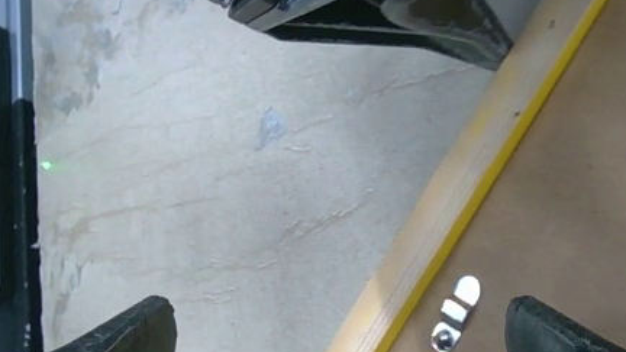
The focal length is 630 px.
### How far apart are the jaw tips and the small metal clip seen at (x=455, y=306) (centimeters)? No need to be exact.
5 cm

